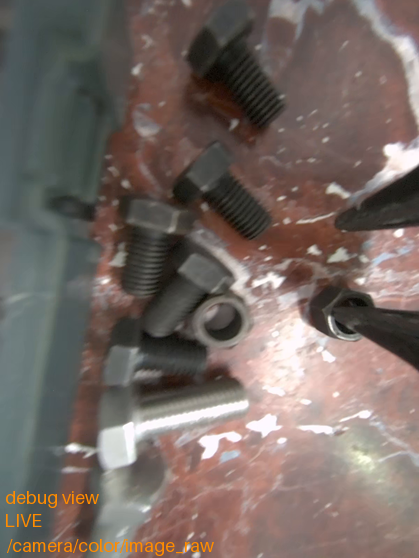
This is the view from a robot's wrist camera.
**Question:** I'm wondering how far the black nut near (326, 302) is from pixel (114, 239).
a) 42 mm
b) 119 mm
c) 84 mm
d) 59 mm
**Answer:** c

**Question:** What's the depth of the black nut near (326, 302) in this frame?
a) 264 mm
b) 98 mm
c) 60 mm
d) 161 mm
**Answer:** b

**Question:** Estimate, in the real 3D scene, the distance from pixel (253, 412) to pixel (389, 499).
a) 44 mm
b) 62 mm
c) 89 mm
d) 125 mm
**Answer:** c

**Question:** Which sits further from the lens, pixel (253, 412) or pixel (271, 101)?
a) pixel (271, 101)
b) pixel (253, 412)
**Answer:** b

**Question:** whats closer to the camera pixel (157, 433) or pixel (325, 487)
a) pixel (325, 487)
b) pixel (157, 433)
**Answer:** b

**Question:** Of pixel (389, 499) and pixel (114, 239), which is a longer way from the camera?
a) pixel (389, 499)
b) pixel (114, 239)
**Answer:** a

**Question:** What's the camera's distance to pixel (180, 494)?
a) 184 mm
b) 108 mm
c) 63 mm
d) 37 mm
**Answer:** b

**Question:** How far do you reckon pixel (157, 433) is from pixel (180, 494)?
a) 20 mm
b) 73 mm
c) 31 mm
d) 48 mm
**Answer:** d

